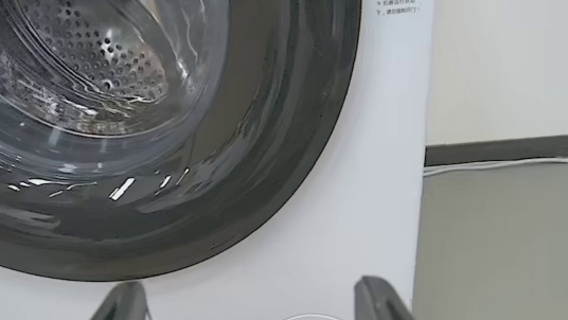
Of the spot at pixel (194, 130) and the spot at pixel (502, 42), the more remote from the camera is the spot at pixel (502, 42).
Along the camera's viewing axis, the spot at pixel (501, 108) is 97.6 centimeters out.
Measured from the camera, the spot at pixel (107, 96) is 47.5 centimeters away.
